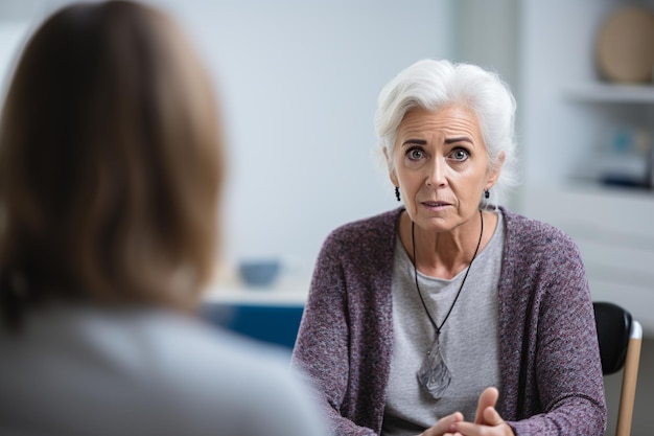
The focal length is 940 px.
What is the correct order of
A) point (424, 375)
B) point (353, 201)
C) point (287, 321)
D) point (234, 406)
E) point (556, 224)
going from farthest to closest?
point (353, 201) > point (556, 224) > point (287, 321) > point (424, 375) > point (234, 406)

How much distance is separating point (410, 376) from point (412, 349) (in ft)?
0.18

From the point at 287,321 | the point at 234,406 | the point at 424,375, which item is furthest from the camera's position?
the point at 287,321

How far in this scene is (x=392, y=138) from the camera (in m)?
1.90

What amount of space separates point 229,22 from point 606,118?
1509 mm

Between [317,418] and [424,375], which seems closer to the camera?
[317,418]

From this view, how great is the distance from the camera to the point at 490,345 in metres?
1.81

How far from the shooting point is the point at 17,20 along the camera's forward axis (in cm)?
302

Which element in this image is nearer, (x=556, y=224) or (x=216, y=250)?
(x=216, y=250)

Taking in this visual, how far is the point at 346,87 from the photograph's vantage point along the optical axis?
402 cm

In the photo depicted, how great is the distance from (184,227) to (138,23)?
0.19m

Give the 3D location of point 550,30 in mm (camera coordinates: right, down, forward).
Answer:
(826, -693, 3465)

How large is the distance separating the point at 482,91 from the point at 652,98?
1524mm

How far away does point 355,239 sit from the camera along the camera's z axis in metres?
1.92

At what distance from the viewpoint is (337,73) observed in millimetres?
3992

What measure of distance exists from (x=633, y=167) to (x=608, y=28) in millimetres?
615

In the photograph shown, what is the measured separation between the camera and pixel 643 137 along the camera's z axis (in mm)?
3344

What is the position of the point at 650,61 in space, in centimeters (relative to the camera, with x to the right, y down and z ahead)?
(121, -59, 350)

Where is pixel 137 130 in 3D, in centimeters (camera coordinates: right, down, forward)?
(-16, -8, 81)

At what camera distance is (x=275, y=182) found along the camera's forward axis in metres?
3.86

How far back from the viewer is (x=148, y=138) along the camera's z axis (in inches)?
31.9

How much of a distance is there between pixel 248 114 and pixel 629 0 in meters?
1.56

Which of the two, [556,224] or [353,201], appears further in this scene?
[353,201]
